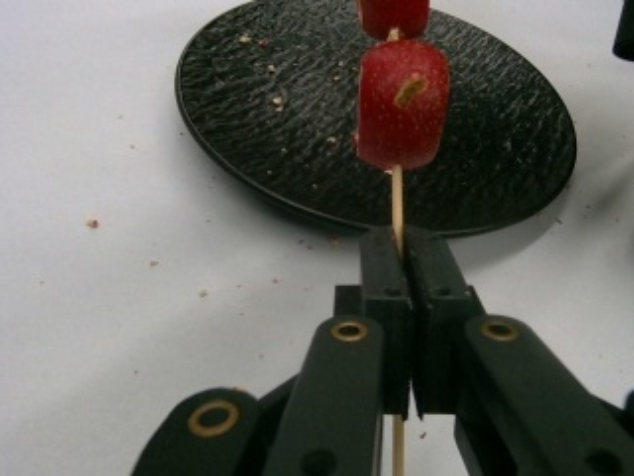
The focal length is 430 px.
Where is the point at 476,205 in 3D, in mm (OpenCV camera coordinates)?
(70, -14, 182)

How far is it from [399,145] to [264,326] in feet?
0.289

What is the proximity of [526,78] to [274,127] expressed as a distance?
157 mm

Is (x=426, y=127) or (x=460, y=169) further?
(x=460, y=169)

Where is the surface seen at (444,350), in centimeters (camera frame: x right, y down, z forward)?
(2.3, 2.0, 7.6)

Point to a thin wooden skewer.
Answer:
(397, 199)

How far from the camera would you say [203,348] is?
0.152 metres

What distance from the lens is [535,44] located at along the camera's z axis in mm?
323

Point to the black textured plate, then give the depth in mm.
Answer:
(272, 110), 219 mm

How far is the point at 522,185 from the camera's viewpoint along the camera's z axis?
19.2 cm

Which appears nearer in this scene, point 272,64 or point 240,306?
point 240,306

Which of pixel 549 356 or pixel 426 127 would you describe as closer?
pixel 549 356

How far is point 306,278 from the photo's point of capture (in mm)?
173

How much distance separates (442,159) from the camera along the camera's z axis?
21.1cm

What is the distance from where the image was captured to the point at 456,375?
7.5cm

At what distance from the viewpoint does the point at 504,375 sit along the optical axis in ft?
0.191

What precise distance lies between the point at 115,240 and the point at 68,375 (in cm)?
5.4

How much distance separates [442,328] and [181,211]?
0.466 feet

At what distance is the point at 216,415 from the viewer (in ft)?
0.196
